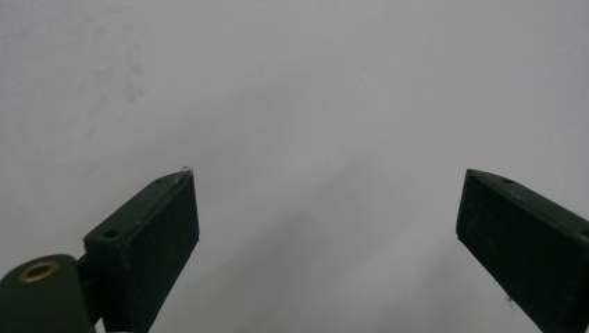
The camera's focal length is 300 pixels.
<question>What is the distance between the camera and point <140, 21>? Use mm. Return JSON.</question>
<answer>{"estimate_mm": 225}</answer>
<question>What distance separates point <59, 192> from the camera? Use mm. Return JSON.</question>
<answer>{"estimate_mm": 160}</answer>
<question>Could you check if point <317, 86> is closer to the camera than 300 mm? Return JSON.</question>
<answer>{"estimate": true}</answer>
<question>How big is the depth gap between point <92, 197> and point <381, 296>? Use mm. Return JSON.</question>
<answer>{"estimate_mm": 23}</answer>
